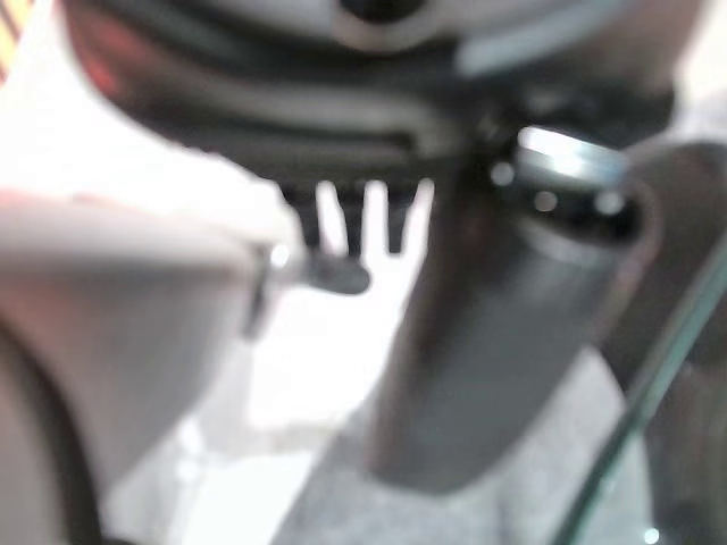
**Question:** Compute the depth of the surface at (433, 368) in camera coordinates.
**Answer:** approx. 0.091 meters

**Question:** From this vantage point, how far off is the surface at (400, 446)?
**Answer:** approx. 0.105 meters

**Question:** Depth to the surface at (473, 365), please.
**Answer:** approx. 0.087 meters

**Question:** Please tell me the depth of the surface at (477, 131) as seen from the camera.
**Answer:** approx. 0.063 meters

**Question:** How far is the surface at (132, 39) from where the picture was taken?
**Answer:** approx. 0.054 meters

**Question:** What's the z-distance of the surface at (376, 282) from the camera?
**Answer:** approx. 0.528 meters

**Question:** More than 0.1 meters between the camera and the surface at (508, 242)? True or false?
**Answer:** false

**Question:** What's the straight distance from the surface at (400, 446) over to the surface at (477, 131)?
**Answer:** approx. 0.089 meters

